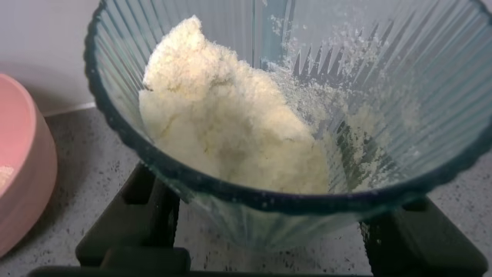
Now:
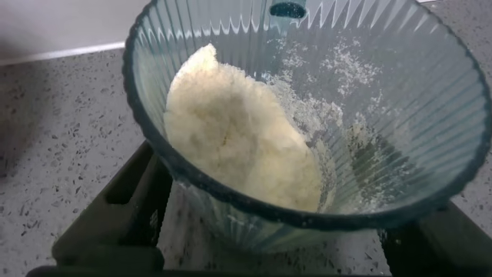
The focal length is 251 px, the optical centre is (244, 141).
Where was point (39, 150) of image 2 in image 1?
[90, 183]
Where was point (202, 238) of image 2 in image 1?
[220, 248]
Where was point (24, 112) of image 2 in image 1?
[76, 153]
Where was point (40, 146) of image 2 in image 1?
[91, 180]
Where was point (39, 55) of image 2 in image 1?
[83, 105]
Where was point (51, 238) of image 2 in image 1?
hidden
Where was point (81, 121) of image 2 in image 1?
[120, 159]
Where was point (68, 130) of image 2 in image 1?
[111, 166]
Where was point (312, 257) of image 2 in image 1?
[304, 260]
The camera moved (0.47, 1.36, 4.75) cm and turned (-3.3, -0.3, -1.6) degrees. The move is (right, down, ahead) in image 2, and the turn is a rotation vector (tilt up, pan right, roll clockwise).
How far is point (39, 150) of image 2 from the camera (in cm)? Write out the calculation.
Same point in image 1: (90, 183)
Lens distortion: small
With the camera's turn undone = (90, 183) rotated by (3.3, 0.3, 1.6) degrees = (92, 164)
Disparity in x = 92 - 39 = 53 px
Pixels from centre = 92 - 244 = -152 px
Depth = (focal length · move right - pixels from centre · move ahead) / disparity = (251 · 0.47 - (-152) · 4.75) / 53 = (117.97 - (-722)) / 53 = 839.97 / 53 = 15.8 cm
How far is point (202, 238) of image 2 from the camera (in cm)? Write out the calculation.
Same point in image 1: (220, 248)
Lens distortion: small
With the camera's turn undone = (220, 248) rotated by (3.3, 0.3, 1.6) degrees = (219, 231)
Disparity in x = 219 - 202 = 17 px
Pixels from centre = 219 - 244 = -25 px
Depth = (focal length · move right - pixels from centre · move ahead) / disparity = (251 · 0.47 - (-25) · 4.75) / 17 = (117.97 - (-118.75)) / 17 = 236.72 / 17 = 13.9 cm
